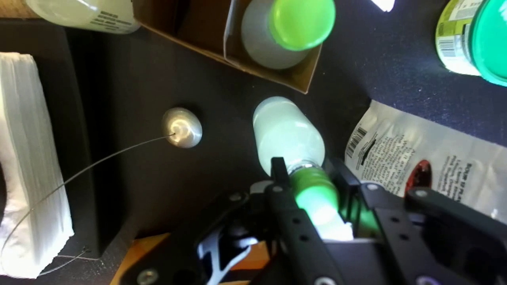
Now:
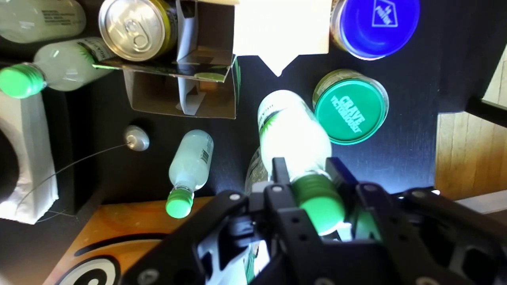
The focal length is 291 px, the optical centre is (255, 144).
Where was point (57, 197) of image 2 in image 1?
[71, 232]
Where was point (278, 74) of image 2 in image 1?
[386, 8]
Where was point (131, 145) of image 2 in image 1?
[176, 139]
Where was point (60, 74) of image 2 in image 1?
out of view
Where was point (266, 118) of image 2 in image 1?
out of view
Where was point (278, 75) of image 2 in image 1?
[387, 9]
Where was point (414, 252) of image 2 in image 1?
on the gripper
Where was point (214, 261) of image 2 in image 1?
on the gripper
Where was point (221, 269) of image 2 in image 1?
on the gripper
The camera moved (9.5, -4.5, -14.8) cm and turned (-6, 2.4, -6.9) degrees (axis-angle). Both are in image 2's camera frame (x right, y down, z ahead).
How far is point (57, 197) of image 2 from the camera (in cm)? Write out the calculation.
Same point in image 1: (71, 232)
Lens distortion: small
Corrected for the turn = (71, 232) rotated by (6, -2.4, 6.9) degrees = (50, 178)
Disparity in y = 178 - 197 = -19 px
Pixels from centre = 178 - 144 = 34 px
Depth = (focal length * move down - pixels from centre * move ahead) / disparity = (291 * (-4.5) - 34 * (-14.8)) / (-19) = (-1309.5 - (-503.2)) / (-19) = -806.3 / (-19) = 42.4 cm
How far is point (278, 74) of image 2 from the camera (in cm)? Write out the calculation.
Same point in image 1: (386, 8)
Lens distortion: small
Corrected for the turn = (386, 8) rotated by (6, -2.4, 6.9) degrees = (396, -11)
Disparity in x = 396 - 278 = 118 px
Pixels from centre = 396 - 255 = 141 px
Depth = (focal length * move right - pixels from centre * move ahead) / disparity = (291 * 9.5 - 141 * (-14.8)) / 118 = (2764.5 - (-2086.8)) / 118 = 4851.3 / 118 = 41.1 cm
